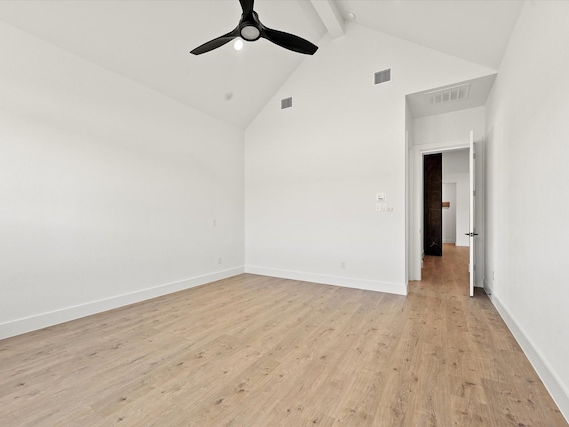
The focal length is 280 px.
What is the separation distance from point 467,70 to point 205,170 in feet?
13.7

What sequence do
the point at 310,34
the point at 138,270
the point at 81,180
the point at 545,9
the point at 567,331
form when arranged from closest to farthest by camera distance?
the point at 567,331, the point at 545,9, the point at 81,180, the point at 138,270, the point at 310,34

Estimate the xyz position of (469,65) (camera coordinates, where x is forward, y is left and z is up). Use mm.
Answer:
(3887, -2471, 1985)

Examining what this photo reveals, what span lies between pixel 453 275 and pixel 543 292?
3.76 meters

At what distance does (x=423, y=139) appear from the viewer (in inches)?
201

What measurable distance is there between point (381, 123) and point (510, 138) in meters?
1.78

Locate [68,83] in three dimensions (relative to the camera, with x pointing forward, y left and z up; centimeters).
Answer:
(312, 247, 148)

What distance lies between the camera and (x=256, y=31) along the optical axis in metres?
2.40

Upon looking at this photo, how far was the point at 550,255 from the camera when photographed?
2013 mm

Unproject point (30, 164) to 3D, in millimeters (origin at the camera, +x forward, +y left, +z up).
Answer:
(2828, 2640, 509)

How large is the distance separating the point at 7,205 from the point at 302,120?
4.30 meters

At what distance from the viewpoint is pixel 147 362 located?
226 centimetres

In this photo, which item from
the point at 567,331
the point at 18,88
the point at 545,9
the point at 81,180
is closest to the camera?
the point at 567,331

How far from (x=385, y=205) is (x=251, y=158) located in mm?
2823

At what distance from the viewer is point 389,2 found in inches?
139

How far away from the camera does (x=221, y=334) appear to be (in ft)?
9.22

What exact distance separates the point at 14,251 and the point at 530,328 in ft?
15.7

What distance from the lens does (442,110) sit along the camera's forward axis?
4830 mm

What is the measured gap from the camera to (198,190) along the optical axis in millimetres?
4824

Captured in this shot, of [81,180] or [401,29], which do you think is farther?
[401,29]

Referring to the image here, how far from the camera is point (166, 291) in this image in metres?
4.23

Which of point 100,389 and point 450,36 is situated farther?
point 450,36
